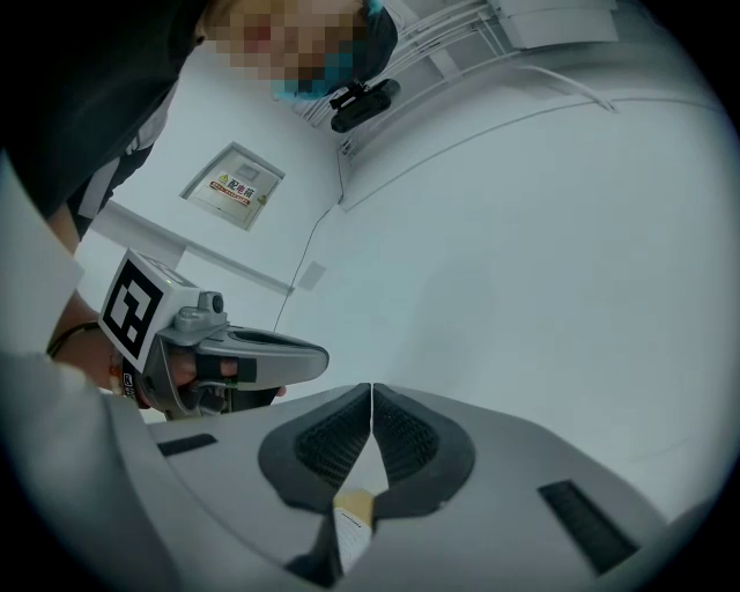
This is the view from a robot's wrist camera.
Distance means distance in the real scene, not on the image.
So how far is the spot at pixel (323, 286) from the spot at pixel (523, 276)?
It's about 91.9 cm.
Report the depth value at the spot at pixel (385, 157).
113.0 cm from the camera.
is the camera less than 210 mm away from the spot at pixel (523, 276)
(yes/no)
no
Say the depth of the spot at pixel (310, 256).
It's 106.8 cm away.
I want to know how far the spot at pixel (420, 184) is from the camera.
The spot at pixel (420, 184) sits about 73.9 cm away.
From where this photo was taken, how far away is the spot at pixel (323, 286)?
The camera is 99.5 cm from the spot at pixel (323, 286).
